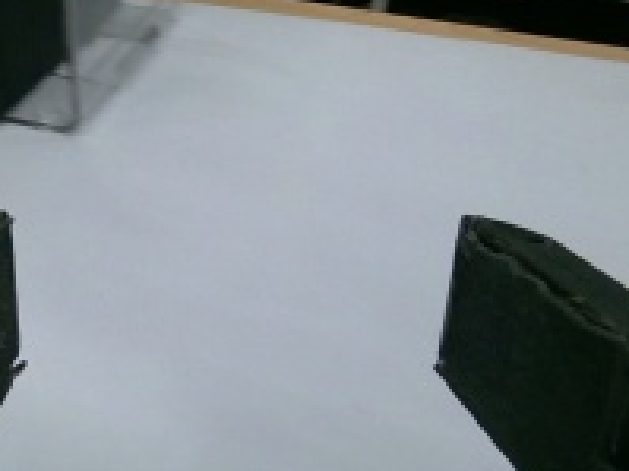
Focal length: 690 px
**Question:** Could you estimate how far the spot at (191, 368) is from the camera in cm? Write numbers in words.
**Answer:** Twenty centimetres

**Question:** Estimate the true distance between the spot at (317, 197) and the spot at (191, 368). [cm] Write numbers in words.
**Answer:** Ten centimetres

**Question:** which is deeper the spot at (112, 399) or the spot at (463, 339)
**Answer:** The spot at (112, 399)

